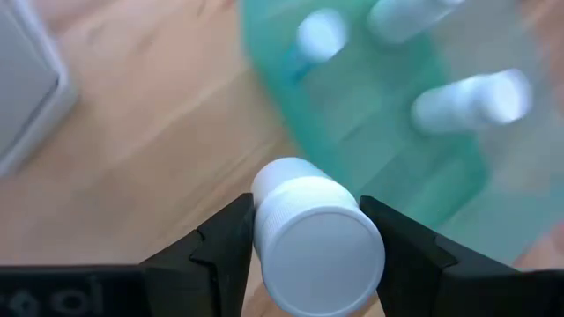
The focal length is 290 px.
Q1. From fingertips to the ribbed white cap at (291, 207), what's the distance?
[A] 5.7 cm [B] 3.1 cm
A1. B

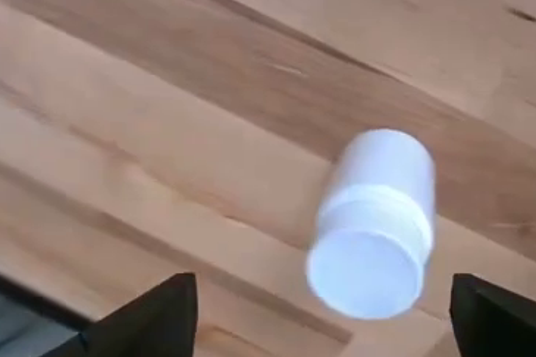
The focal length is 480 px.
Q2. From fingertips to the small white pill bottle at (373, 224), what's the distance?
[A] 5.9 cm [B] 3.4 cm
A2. B

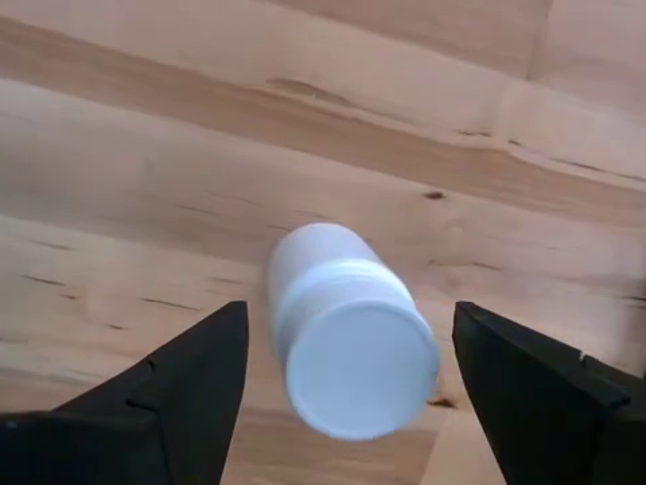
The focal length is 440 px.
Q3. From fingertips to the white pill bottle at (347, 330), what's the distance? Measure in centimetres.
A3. 1.8 cm

